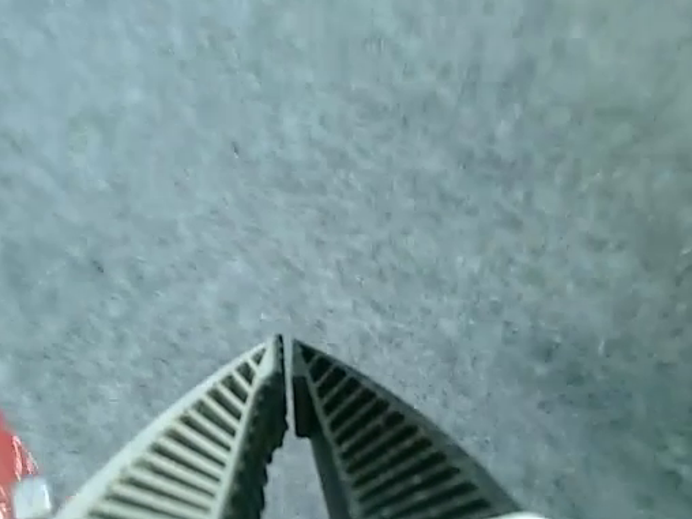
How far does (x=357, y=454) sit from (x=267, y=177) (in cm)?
17.6

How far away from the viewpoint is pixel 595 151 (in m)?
0.230

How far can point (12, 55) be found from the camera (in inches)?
11.05

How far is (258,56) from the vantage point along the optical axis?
0.265 meters

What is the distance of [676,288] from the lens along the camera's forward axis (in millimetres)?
220

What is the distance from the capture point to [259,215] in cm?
25.5

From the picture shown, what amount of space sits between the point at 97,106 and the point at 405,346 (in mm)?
171

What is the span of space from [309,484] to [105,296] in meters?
0.119

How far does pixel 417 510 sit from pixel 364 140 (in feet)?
0.605

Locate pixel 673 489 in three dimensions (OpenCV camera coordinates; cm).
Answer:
(11.4, 8.0, 21.8)

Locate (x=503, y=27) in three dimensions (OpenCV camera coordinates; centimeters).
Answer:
(6.1, -9.0, 24.5)

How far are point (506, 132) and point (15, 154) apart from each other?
214mm

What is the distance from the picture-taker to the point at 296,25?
0.263 m

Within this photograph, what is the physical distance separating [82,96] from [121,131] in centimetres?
2.5

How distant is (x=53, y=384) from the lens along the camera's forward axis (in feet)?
0.863

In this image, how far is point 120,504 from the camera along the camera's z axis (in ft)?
0.279

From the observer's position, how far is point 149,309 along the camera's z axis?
260 millimetres

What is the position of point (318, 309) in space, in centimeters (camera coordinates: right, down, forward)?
(-1.1, 2.0, 24.2)
